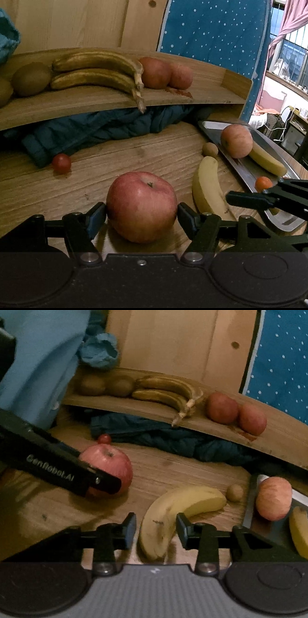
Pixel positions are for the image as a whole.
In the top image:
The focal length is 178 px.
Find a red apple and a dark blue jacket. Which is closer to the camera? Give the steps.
Red apple: pixel (139, 203), depth ~ 13.0 cm
Dark blue jacket: pixel (104, 130), depth ~ 26.1 cm
Depths: 13.0 < 26.1
Closer: red apple
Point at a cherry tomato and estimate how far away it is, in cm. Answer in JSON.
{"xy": [61, 163], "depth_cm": 19.9}
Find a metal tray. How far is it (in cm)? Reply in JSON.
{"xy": [213, 127], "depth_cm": 38.9}
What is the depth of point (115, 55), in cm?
25.2
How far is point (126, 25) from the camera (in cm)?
26.9
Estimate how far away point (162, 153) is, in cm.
28.0
